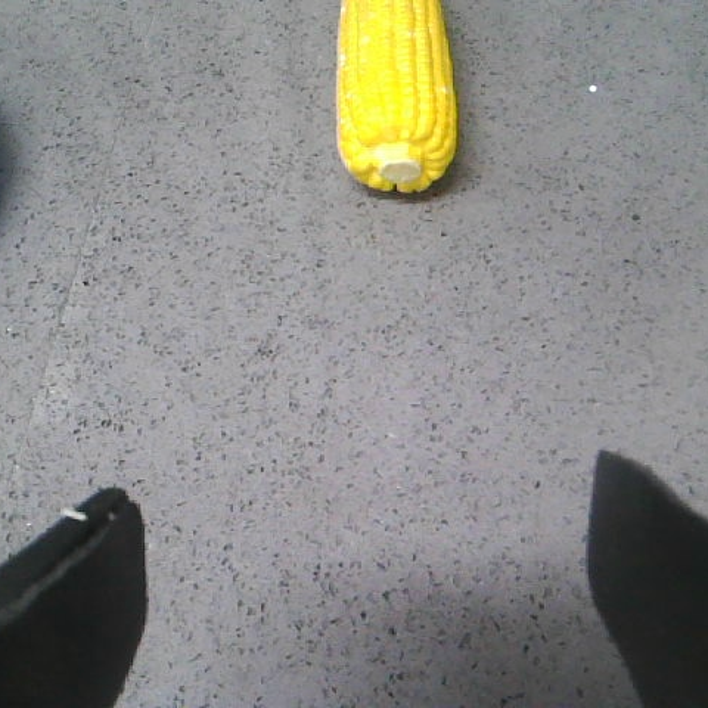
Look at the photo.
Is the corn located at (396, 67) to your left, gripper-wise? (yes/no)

no

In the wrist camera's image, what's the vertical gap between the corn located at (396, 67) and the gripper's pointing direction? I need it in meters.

up 0.070

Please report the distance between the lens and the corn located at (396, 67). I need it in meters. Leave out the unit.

0.302

